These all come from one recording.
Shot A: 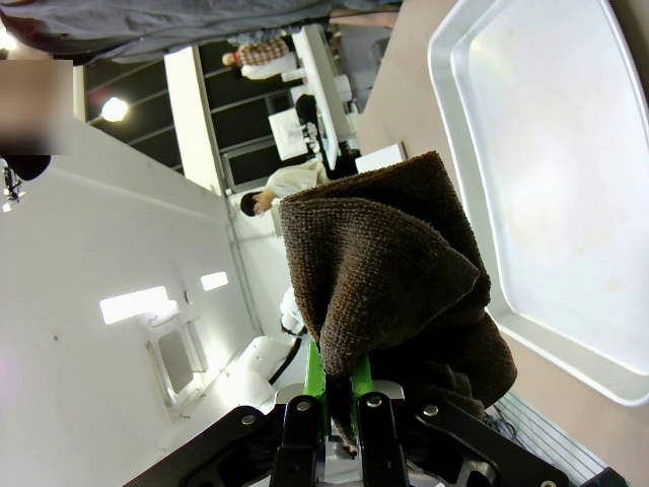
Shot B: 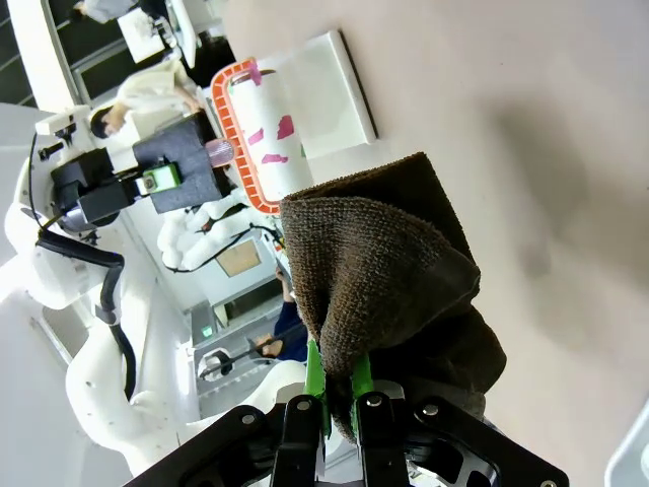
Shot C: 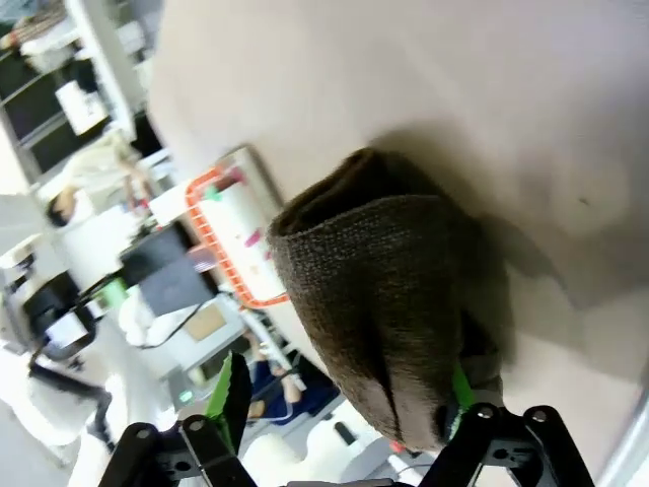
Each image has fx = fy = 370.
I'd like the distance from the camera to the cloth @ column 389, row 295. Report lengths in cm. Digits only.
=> 12
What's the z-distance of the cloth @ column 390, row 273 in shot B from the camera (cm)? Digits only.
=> 12
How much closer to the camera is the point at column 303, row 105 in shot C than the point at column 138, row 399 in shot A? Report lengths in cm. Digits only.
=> 216
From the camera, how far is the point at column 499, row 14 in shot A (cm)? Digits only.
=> 27
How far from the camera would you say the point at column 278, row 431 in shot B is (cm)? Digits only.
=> 9
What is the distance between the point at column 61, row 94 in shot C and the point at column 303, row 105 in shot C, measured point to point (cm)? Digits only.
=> 539
